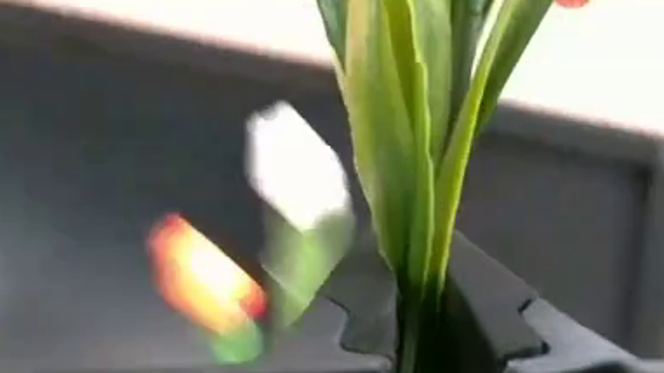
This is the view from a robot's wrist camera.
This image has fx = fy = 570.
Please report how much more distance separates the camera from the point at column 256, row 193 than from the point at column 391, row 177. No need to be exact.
10 inches
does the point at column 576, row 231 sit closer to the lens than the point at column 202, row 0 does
Yes
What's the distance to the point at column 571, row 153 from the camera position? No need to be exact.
12 inches
